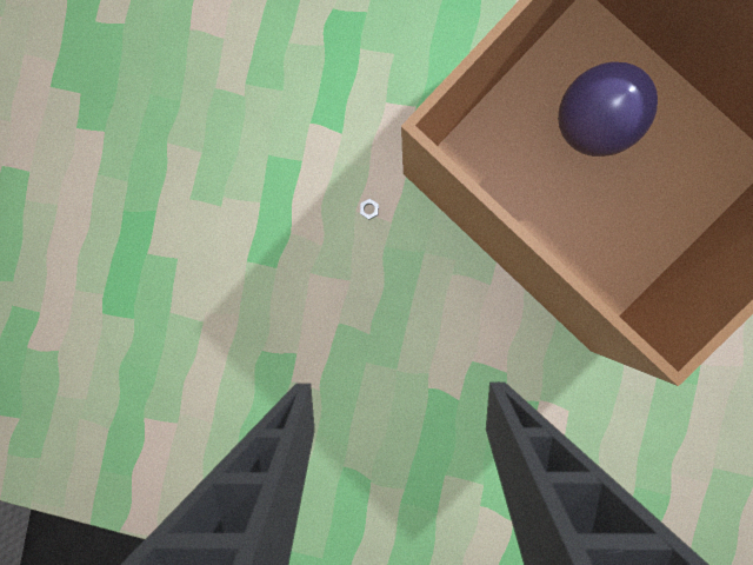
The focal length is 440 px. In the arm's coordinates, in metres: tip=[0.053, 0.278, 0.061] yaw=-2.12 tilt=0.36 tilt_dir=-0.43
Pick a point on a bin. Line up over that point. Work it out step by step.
Bin: pixel (611, 211)
Going straight down, the gripper lands at: (403, 337)
Gap right in the picture ≈ 0.111 m
Gap up in the picture ≈ 0.067 m
Picture right, in the arm's axes = (cos(yaw), sin(yaw)) = (cos(-2.12), sin(-2.12)) = (-0.522, -0.853)
Picture up, in the arm's axes = (-sin(yaw), cos(yaw)) = (0.853, -0.522)
Move = gap right × picture right + gap up × picture up = 0.111 × (-0.522, -0.853) + 0.067 × (0.853, -0.522) = (-0.001, -0.130) m
Goal = tip + move = (0.053, 0.278) + (-0.001, -0.130) = (0.052, 0.148) m
Distance to move = √((-0.001)² + (-0.130)²) = 0.130 m
Lined up already (within 0.02 m)? 0.130 ≥ 0.02, so no
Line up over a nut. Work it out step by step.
Nut: pixel (370, 203)
Going straight down, the gripper lands at: (403, 337)
Gap right in the picture ≈ -0.018 m
Gap up in the picture ≈ 0.075 m
Picture right, in the arm's axes = (cos(yaw), sin(yaw)) = (cos(-2.12), sin(-2.12)) = (-0.522, -0.853)
Picture up, in the arm's axes = (-sin(yaw), cos(yaw)) = (0.853, -0.522)
Move = gap right × picture right + gap up × picture up = -0.018 × (-0.522, -0.853) + 0.075 × (0.853, -0.522) = (0.073, -0.024) m
Goal = tip + move = (0.053, 0.278) + (0.073, -0.024) = (0.126, 0.254) m
Distance to move = √(0.073² + (-0.024)²) = 0.077 m
Lined up already (within 0.02 m)? 0.077 ≥ 0.02, so no
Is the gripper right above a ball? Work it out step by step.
Ball: pixel (607, 108)
Going straight down, the gripper lands at: (403, 337)
Gap right in the picture ≈ 0.093 m
Gap up in the picture ≈ 0.107 m
Picture right, in the arm's axes = (cos(yaw), sin(yaw)) = (cos(-2.12), sin(-2.12)) = (-0.522, -0.853)
Picture up, in the arm's axes = (-sin(yaw), cos(yaw)) = (0.853, -0.522)
Move = gap right × picture right + gap up × picture up = 0.093 × (-0.522, -0.853) + 0.107 × (0.853, -0.522) = (0.043, -0.135) m
Goal = tip + move = (0.053, 0.278) + (0.043, -0.135) = (0.096, 0.143) m
Distance to move = √(0.043² + (-0.135)²) = 0.142 m
Lined up (within 0.02 m)? 0.142 ≥ 0.02, so no
